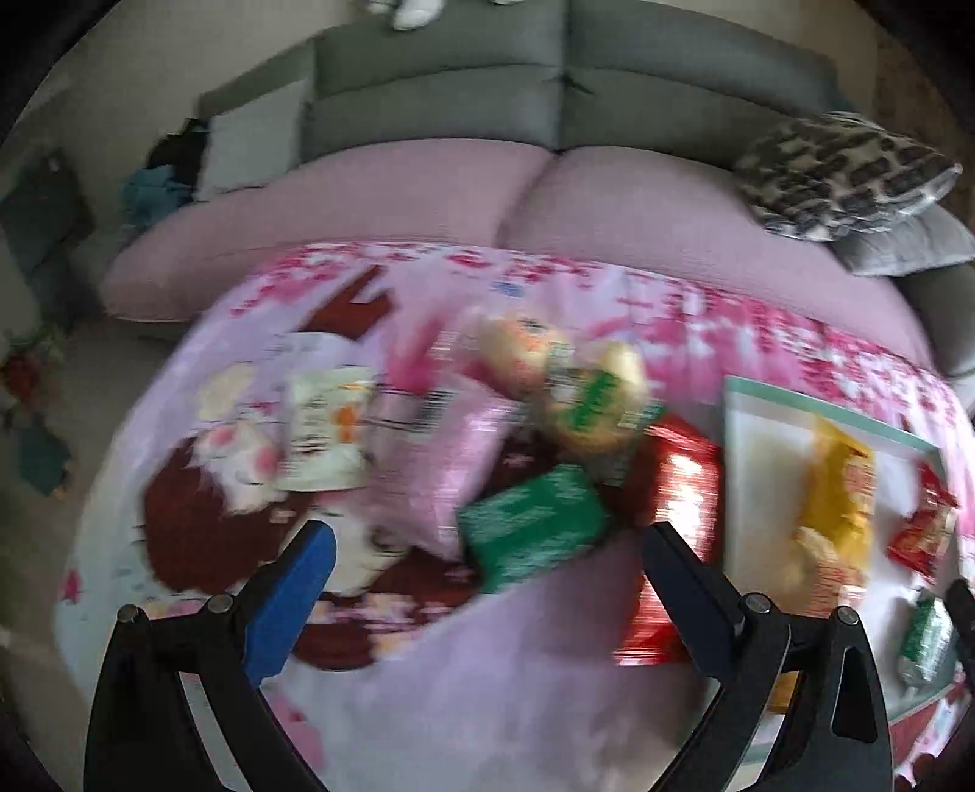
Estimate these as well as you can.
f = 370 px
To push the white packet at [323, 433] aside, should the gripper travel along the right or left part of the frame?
Left
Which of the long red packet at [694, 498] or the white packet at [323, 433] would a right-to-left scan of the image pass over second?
The white packet
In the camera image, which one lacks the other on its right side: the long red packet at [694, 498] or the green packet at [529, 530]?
The long red packet
